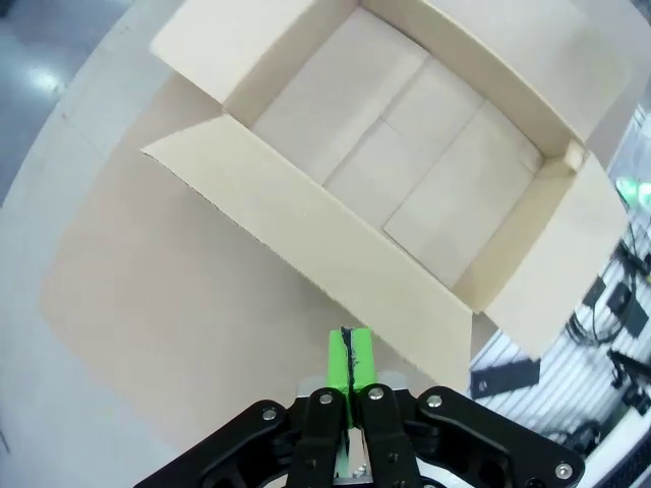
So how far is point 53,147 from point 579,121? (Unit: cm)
172.6 cm
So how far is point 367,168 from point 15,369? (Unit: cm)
192.1 cm
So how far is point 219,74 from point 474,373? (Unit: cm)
63.5 cm
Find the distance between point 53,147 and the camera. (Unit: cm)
122.8 cm
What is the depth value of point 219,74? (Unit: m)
0.353 m
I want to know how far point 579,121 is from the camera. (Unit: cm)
35.1 cm
